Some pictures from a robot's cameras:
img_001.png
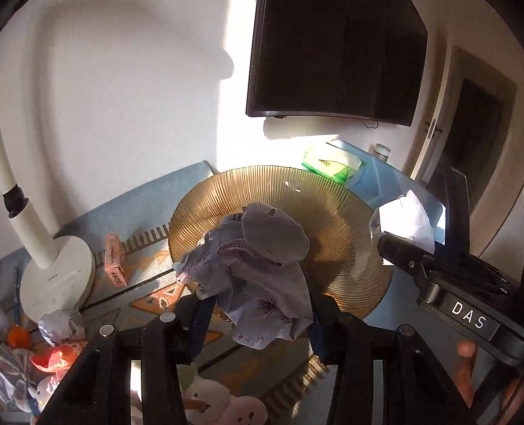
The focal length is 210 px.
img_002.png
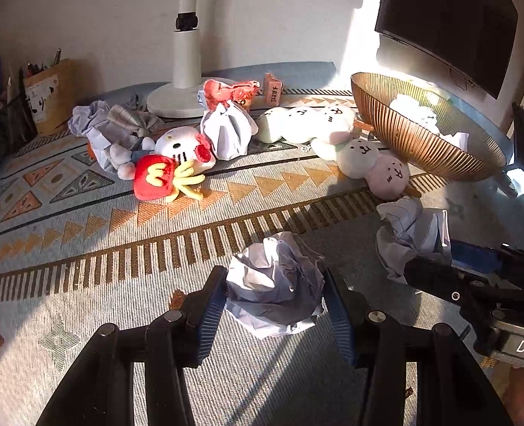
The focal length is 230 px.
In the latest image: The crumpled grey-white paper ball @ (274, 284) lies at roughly 10.1 cm from the camera.
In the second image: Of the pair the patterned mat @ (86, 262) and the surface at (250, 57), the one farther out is the surface at (250, 57).
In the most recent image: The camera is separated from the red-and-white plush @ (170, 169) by 17.3 cm.
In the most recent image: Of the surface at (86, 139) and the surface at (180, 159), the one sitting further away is the surface at (86, 139).
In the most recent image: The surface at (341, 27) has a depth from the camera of 38.6 cm.
